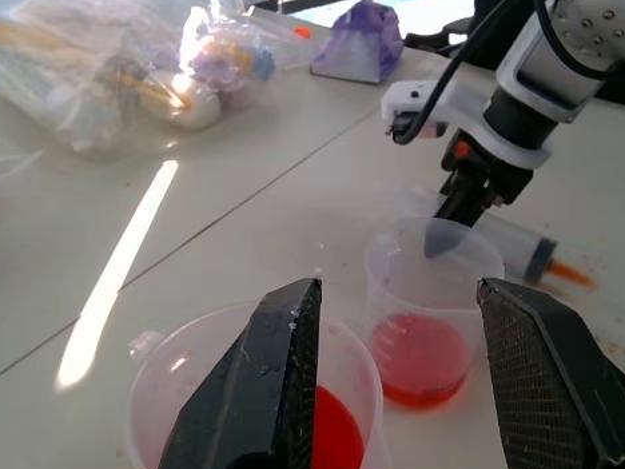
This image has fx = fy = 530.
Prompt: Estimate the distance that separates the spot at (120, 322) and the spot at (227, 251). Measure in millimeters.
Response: Around 96 millimeters.

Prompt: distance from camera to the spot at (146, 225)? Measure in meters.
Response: I'd estimate 0.443 meters.

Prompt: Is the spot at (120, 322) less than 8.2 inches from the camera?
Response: No.

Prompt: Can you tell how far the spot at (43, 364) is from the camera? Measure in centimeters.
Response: I'd estimate 33.3 centimeters.

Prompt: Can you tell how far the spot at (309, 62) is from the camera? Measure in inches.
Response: Approximately 26.9 inches.

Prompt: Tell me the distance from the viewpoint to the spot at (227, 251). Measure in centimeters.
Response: It's about 41.7 centimeters away.

